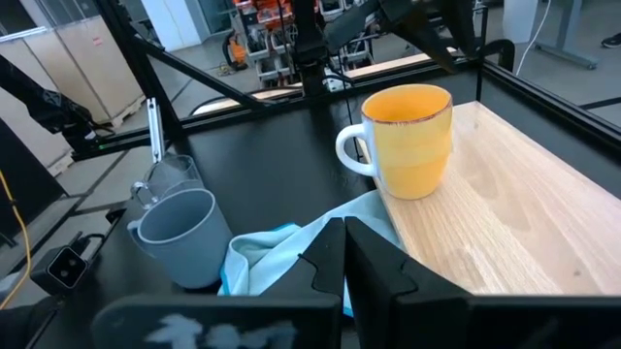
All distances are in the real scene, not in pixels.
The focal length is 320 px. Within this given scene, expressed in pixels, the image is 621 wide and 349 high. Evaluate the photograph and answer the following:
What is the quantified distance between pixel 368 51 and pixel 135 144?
1855 millimetres

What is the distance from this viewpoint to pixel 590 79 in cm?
221.7

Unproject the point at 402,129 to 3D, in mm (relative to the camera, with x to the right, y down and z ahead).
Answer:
(80, -42, 281)

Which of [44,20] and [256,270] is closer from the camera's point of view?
[256,270]

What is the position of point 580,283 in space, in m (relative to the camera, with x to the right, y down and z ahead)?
(0.200, 0.081, 0.232)

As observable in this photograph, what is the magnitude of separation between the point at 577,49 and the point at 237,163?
330.5 cm

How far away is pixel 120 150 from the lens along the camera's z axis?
0.78 metres

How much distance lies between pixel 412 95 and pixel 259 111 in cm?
46.9

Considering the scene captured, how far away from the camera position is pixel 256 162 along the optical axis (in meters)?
0.57

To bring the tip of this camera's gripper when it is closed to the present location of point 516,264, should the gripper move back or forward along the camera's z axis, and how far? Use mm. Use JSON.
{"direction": "forward", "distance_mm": 146}

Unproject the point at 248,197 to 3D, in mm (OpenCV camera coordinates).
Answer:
(-99, 33, 486)

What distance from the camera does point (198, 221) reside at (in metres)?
0.38

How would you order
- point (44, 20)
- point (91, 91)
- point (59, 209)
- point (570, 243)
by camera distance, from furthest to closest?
point (44, 20) > point (91, 91) > point (59, 209) > point (570, 243)

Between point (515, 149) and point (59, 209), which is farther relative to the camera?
point (59, 209)

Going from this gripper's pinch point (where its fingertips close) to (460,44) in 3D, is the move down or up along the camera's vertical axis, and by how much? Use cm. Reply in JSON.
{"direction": "up", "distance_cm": 13.8}

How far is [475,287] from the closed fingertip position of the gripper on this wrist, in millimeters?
196

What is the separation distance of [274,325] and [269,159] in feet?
1.77

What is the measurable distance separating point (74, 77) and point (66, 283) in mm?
3429

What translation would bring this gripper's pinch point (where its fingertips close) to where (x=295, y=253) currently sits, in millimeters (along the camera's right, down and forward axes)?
(-30, 67, 237)

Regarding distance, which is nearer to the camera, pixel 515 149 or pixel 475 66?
pixel 515 149

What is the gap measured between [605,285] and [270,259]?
290mm

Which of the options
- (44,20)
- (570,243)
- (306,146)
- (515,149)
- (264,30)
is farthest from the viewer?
(44,20)

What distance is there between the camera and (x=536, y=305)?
3.4cm

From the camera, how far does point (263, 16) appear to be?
2.07m

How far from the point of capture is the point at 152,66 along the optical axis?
0.69 meters

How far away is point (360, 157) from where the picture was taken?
0.51 m

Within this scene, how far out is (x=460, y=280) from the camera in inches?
10.05
